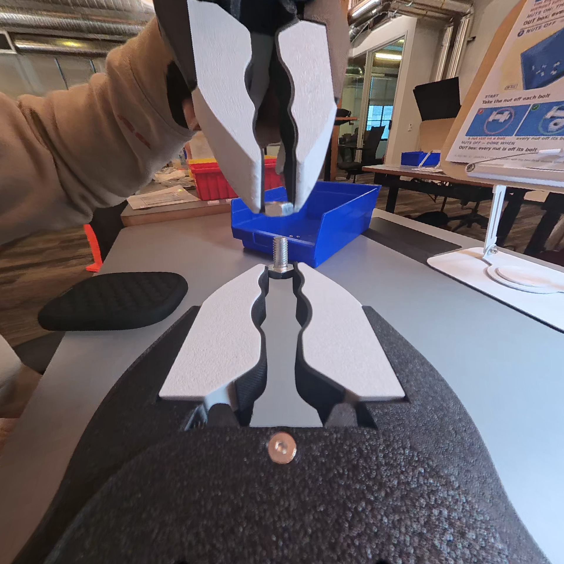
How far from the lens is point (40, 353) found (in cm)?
37.1

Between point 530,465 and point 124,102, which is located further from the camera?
point 124,102

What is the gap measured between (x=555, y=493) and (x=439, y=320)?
172 millimetres

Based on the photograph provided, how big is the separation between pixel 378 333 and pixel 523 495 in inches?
7.30

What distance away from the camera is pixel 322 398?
7.0 centimetres

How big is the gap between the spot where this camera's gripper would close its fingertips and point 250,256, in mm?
351

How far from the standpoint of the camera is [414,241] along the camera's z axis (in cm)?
52.0

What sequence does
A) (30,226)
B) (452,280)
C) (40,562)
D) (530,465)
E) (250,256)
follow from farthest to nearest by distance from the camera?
1. (250,256)
2. (452,280)
3. (30,226)
4. (530,465)
5. (40,562)

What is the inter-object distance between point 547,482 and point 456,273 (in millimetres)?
299

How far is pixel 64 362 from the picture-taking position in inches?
10.24

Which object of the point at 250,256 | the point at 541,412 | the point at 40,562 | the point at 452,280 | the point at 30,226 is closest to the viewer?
the point at 40,562

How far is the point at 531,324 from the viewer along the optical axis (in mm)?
289

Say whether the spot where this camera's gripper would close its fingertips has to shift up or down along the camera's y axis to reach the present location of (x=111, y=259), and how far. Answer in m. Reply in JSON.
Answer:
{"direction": "up", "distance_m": 0.038}

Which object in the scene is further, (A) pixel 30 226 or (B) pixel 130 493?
(A) pixel 30 226

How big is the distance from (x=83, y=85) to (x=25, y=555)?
1.123 ft

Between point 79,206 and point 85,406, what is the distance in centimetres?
22.9

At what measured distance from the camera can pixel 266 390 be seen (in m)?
0.22

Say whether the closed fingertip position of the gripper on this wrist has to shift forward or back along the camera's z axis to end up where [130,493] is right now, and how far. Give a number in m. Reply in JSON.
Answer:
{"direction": "back", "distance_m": 0.101}

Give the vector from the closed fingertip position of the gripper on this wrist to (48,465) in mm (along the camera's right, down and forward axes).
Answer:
(-175, 145, 33)

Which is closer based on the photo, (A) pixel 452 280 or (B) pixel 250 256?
(A) pixel 452 280

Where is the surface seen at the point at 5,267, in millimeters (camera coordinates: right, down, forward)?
(-2494, -134, 2136)

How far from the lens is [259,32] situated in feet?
0.42

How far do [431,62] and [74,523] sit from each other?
627.7cm

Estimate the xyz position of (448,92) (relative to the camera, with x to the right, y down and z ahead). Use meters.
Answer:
(1.061, -1.210, 1.509)

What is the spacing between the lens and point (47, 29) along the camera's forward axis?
3.81 meters

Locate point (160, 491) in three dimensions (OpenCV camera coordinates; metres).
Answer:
(-0.022, 0.039, 0.043)

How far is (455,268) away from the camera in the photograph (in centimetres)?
40.6
